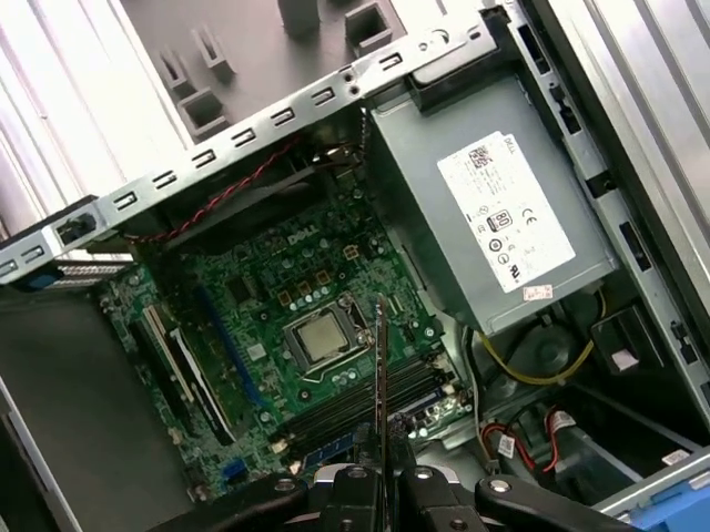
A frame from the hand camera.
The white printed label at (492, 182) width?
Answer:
4.3cm
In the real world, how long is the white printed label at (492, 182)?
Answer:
7.8cm
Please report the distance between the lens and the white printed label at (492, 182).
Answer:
23.0cm
